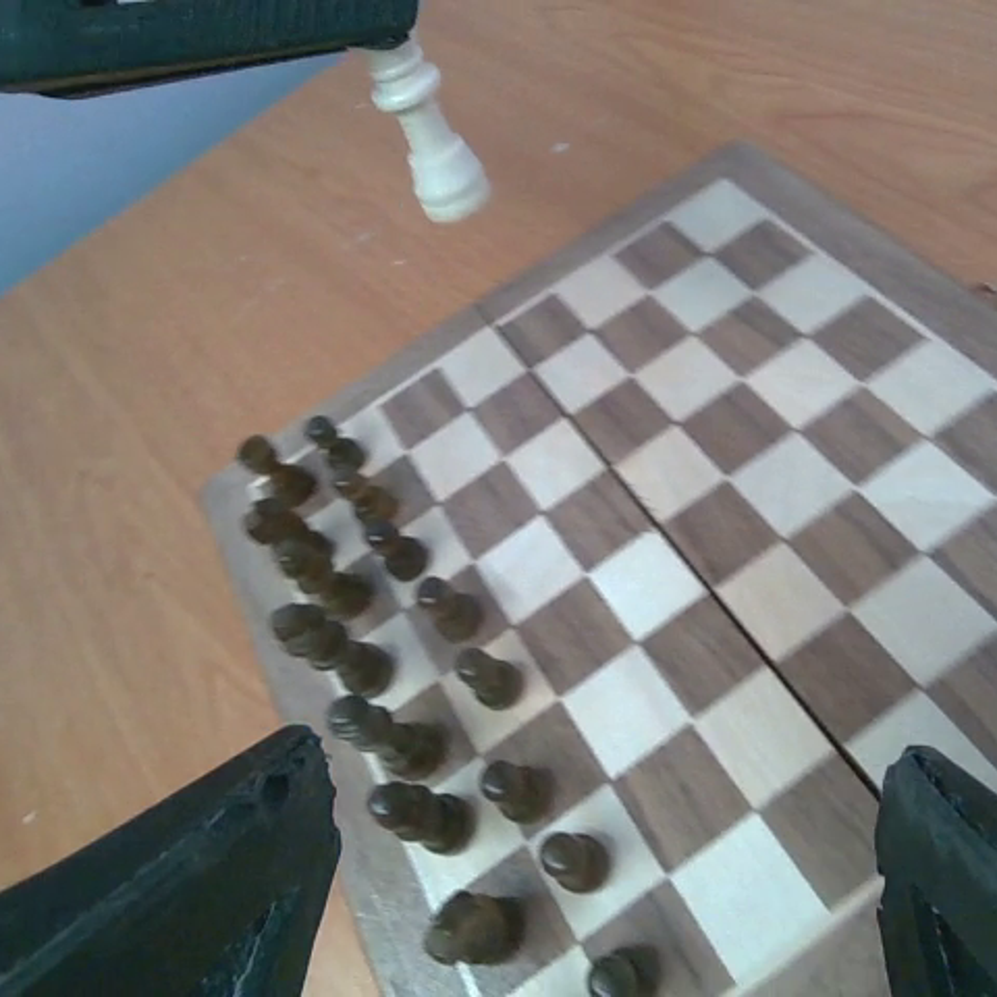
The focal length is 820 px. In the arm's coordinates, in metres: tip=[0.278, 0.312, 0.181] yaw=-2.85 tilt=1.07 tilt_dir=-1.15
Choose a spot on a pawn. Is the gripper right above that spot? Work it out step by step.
Pawn: pixel (572, 860)
Spot straight below the gripper: (743, 905)
Gap right in the image ≈ -0.041 m
Gap up in the image ≈ 0.009 m
Image right, in the arm's axes = (cos(yaw), sin(yaw)) = (cos(-2.85), sin(-2.85)) = (-0.958, -0.287)
Image up, in the arm's axes = (-sin(yaw), cos(yaw)) = (0.287, -0.958)
Move = gap right × image right + gap up × image up = -0.041 × (-0.958, -0.287) + 0.009 × (0.287, -0.958) = (0.042, 0.003) m
Goal = tip + move = (0.278, 0.312) + (0.042, 0.003) = (0.320, 0.315) m
Distance to move = √(0.042² + 0.003²) = 0.042 m
Lined up (within 0.02 m)? 0.042 ≥ 0.02, so no
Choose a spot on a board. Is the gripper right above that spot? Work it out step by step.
Board: pixel (790, 520)
Spot straight below the gripper: (743, 905)
Gap right in the image ≈ 0.025 m
Gap up in the image ≈ 0.112 m
Image right, in the arm's axes = (cos(yaw), sin(yaw)) = (cos(-2.85), sin(-2.85)) = (-0.958, -0.287)
Image up, in the arm's axes = (-sin(yaw), cos(yaw)) = (0.287, -0.958)
Move = gap right × image right + gap up × image up = 0.025 × (-0.958, -0.287) + 0.112 × (0.287, -0.958) = (0.008, -0.114) m
Goal = tip + move = (0.278, 0.312) + (0.008, -0.114) = (0.286, 0.198) m
Distance to move = √(0.008² + (-0.114)²) = 0.114 m
Lined up (within 0.02 m)? 0.114 ≥ 0.02, so no
